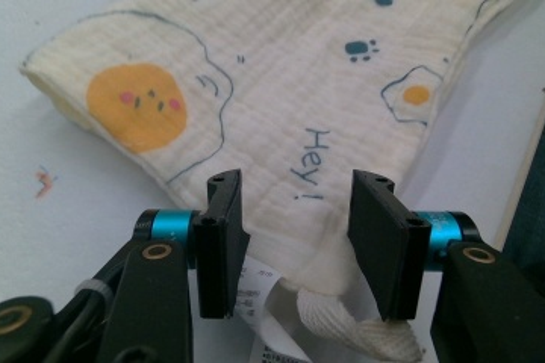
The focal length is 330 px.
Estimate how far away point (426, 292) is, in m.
0.095
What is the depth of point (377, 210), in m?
0.080
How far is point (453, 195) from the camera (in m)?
0.129
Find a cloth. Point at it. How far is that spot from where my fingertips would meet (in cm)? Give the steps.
Where the fingertips would meet: at (293, 203), depth ≈ 11.4 cm
Cloth: at (285, 89), depth ≈ 14.4 cm
Forward = object depth - fingertip depth = 14.4 - 11.4 = 3.0 cm
Right of the fingertips ≈ -0.1 cm
Down from the fingertips ≈ -4.8 cm
Total distance = sqrt(forward^2 + right^2 + down^2) = sqrt(3.0^2 + (-0.1)^2 + (-4.8)^2) = 5.7 cm
